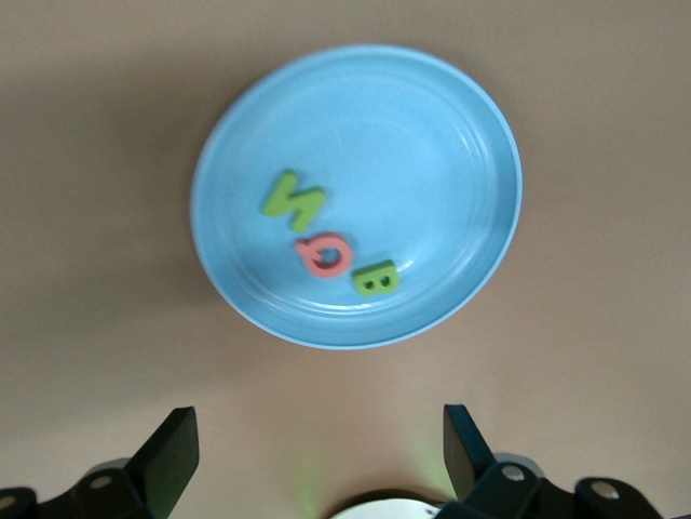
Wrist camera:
**How much farther than pixel (x=166, y=308) is pixel (x=248, y=436) from the camera? Use cm. Roughly is fine. Leave out the unit.**
9

**How much farther than pixel (x=206, y=164) is pixel (x=83, y=320) from the camera? Use cm. Roughly is fine. Leave out the unit.**
7

**How far from the camera would you say pixel (x=325, y=340) is? Use cm. Roughly is fine. Leave out the unit.**
30

**Is pixel (x=67, y=376) less than 19 cm out from the lens? (yes/no)**
No.

**Say the depth of pixel (x=323, y=224). Use cm. Roughly is fine. Leave out the unit.**
27

